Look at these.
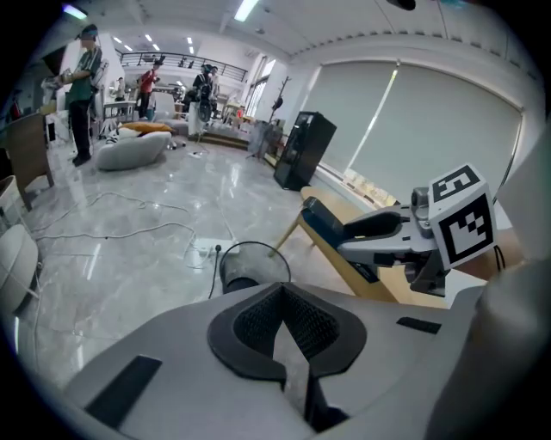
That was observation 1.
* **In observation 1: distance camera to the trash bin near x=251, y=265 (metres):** 0.7
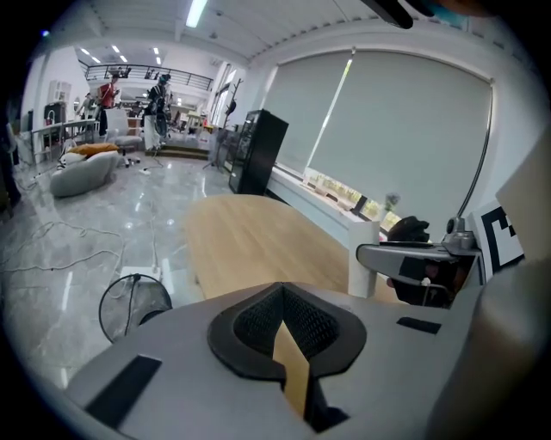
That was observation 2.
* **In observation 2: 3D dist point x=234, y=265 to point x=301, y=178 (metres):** 1.7
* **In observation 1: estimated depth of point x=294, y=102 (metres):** 2.3
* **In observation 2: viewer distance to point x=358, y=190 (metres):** 1.2
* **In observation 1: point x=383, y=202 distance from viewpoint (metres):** 1.4
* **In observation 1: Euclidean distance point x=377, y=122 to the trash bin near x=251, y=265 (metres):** 2.2
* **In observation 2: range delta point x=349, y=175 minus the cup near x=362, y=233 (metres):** 1.1
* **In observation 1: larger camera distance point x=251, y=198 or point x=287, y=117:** point x=287, y=117
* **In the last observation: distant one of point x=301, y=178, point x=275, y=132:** point x=301, y=178
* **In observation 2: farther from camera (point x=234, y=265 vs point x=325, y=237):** point x=325, y=237
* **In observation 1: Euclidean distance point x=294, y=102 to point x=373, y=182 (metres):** 2.4
